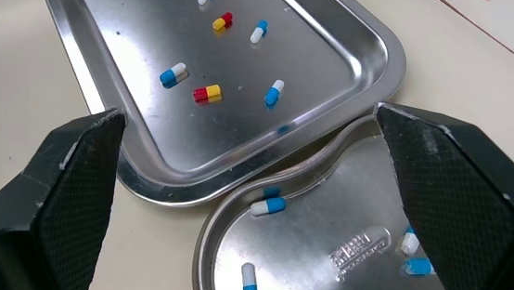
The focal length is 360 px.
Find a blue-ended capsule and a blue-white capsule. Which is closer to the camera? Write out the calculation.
Blue-ended capsule: pixel (171, 74), depth ≈ 27.1 cm
Blue-white capsule: pixel (276, 204), depth ≈ 20.7 cm
Compare the depths: 20.7 < 27.1
Closer to the camera: blue-white capsule
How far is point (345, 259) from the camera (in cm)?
19.2
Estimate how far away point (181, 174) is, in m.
0.225
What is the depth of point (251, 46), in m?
0.286
